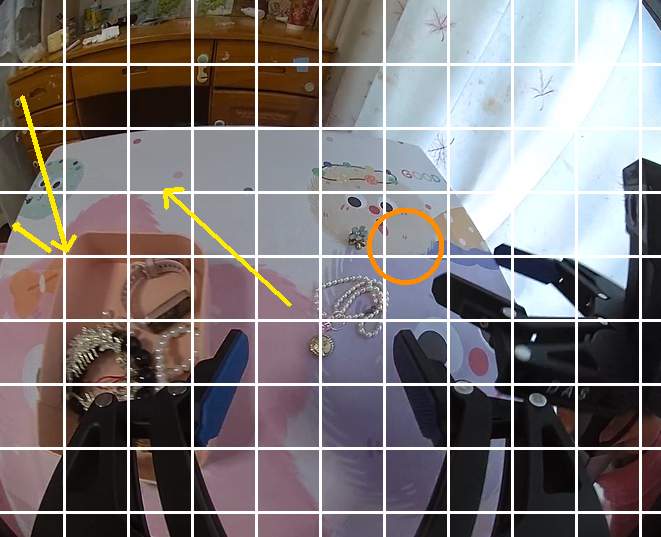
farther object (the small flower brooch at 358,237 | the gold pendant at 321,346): small flower brooch
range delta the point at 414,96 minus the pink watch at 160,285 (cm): 24.1
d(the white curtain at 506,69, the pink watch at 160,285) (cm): 50.8
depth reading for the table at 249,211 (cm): 27.8
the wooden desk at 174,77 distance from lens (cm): 55.6
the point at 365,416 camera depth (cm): 20.1
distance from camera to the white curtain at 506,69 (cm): 25.1
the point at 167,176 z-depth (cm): 27.0
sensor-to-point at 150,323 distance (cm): 16.6
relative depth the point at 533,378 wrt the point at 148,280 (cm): -12.5
